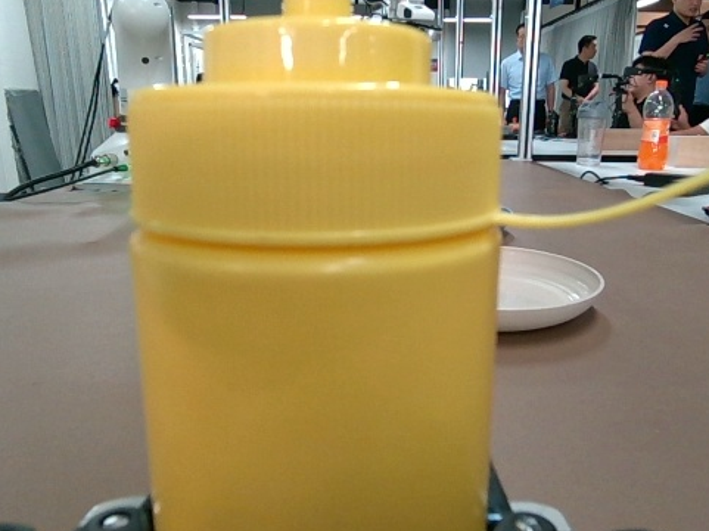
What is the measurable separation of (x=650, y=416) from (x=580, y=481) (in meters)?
0.080

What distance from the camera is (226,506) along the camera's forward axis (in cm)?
8.7

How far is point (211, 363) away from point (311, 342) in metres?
0.015

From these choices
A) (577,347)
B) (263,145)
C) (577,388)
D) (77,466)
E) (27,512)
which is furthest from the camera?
(577,347)

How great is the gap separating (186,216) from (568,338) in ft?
1.243

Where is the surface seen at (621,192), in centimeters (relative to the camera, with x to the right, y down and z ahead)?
(54.9, -15.0, 114.4)

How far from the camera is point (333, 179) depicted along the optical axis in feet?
0.247

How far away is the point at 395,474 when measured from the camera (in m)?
0.085

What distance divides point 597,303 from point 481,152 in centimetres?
44.6

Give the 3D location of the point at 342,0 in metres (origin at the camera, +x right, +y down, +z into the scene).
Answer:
(-0.002, -0.041, 0.087)

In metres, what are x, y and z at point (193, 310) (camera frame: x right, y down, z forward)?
(-0.022, 0.006, 0.081)

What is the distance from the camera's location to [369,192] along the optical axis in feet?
0.251

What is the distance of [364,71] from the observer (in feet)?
0.261

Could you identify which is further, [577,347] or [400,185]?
[577,347]

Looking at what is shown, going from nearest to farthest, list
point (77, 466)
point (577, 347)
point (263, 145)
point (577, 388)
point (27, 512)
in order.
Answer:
point (263, 145), point (27, 512), point (77, 466), point (577, 388), point (577, 347)

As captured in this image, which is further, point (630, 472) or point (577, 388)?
point (577, 388)

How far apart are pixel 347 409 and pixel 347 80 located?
4.6 cm

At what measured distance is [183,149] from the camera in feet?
0.253

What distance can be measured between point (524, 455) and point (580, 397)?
74 mm

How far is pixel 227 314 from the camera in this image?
0.079 m

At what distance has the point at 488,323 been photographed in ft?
0.305

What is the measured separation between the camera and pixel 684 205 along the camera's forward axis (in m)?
1.002

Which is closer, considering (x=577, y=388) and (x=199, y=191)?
(x=199, y=191)
